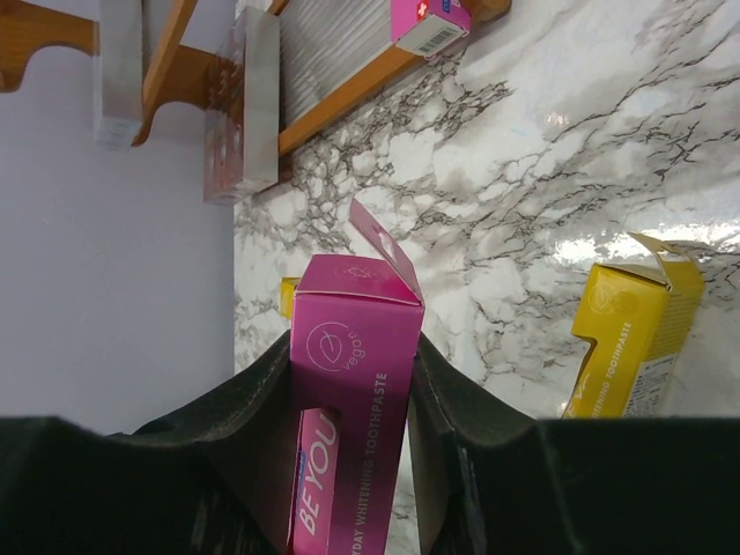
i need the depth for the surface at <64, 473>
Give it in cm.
3.7
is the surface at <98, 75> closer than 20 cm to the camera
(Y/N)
N
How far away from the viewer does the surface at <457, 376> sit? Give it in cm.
10.0
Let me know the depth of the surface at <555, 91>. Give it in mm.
250
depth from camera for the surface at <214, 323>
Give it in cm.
74.5
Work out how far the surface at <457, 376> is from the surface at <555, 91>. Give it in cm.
21.2
